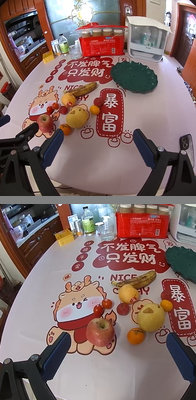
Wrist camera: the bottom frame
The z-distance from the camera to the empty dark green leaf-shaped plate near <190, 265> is 349 millimeters.
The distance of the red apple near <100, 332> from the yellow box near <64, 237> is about 616 millimeters.
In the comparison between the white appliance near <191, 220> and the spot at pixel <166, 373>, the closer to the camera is the spot at pixel <166, 373>.
